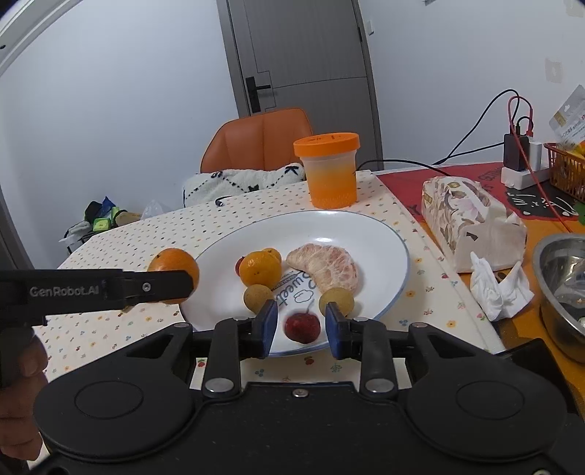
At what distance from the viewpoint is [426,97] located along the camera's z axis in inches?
39.59

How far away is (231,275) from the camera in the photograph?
28.4 centimetres

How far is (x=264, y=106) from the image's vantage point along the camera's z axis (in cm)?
155.9

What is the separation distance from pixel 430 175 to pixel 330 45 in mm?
1432

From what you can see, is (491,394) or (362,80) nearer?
(491,394)

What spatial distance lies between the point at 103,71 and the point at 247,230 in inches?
79.37

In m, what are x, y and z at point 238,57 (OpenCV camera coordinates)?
(-0.383, -1.139, 1.387)

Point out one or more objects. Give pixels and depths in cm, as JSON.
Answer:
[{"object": "red cherry", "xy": [302, 326], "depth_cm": 15.0}]

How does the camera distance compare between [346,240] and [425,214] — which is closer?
[346,240]

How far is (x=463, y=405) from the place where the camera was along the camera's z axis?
0.143 feet

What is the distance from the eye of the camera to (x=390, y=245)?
0.241 metres

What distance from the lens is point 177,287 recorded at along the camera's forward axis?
14.8 cm

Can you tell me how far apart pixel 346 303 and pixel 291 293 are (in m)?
0.067

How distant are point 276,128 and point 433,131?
0.693m

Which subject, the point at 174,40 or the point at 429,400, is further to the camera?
the point at 174,40

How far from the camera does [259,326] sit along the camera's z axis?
102mm

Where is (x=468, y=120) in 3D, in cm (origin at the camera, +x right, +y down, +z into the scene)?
(60.3, -43.3, 77.6)

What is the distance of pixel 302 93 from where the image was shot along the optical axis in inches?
60.69
